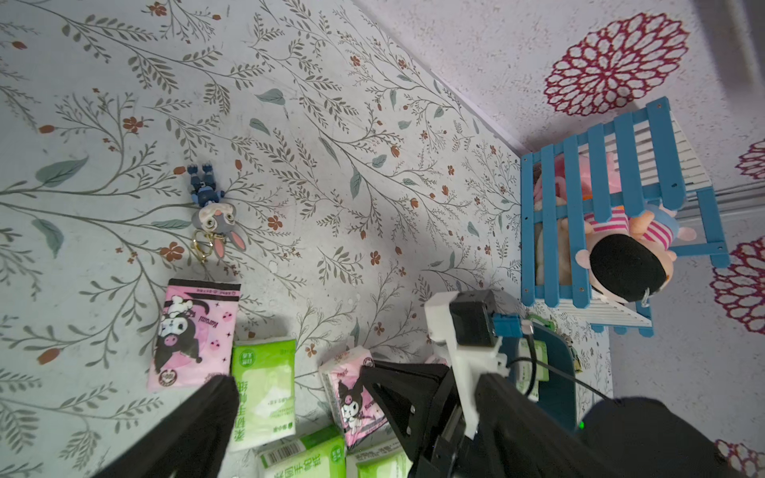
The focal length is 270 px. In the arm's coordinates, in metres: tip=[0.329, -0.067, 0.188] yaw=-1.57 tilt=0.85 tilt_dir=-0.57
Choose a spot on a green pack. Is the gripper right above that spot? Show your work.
Green pack: at (261, 359)
Spot straight below the gripper: (258, 332)
Offset right in the image ≈ -0.002 m
Offset up in the image ≈ -0.018 m
Image right, in the arm's axes = (cos(yaw), sin(yaw)) = (cos(-1.57), sin(-1.57)) = (0.001, -1.000)
Image up, in the arm's axes = (-sin(yaw), cos(yaw)) = (1.000, 0.001)
Move = offset right · image right + offset up · image up = -0.002 · (0.001, -1.000) + (-0.018) · (1.000, 0.001) = (-0.018, 0.002) m
New position = tip + move = (0.329, -0.067) + (-0.018, 0.002) = (0.311, -0.065) m
Length of the move = √((-0.018)² + 0.002²) = 0.018 m
Lined up (within 0.02 m)? 0.018 < 0.02, so yes
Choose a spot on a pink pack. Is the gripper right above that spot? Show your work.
Pink pack: at (197, 321)
Spot straight below the gripper: (258, 332)
Offset right in the image ≈ -0.051 m
Offset up in the image ≈ 0.013 m
Image right, in the arm's axes = (cos(yaw), sin(yaw)) = (cos(-1.57), sin(-1.57)) = (0.001, -1.000)
Image up, in the arm's axes = (-sin(yaw), cos(yaw)) = (1.000, 0.001)
Move = offset right · image right + offset up · image up = -0.051 · (0.001, -1.000) + 0.013 · (1.000, 0.001) = (0.013, 0.051) m
New position = tip + move = (0.329, -0.067) + (0.013, 0.051) = (0.342, -0.016) m
Length of the move = √(0.013² + 0.051²) = 0.053 m
Lined up (within 0.02 m)? 0.053 ≥ 0.02, so no
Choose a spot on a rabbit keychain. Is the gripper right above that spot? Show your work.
Rabbit keychain: at (213, 221)
Spot straight below the gripper: (258, 332)
Offset right in the image ≈ -0.048 m
Offset up in the image ≈ 0.088 m
Image right, in the arm's axes = (cos(yaw), sin(yaw)) = (cos(-1.57), sin(-1.57)) = (0.001, -1.000)
Image up, in the arm's axes = (-sin(yaw), cos(yaw)) = (1.000, 0.001)
Move = offset right · image right + offset up · image up = -0.048 · (0.001, -1.000) + 0.088 · (1.000, 0.001) = (0.088, 0.048) m
New position = tip + move = (0.329, -0.067) + (0.088, 0.048) = (0.417, -0.019) m
Length of the move = √(0.088² + 0.048²) = 0.100 m
Lined up (within 0.02 m)? 0.100 ≥ 0.02, so no
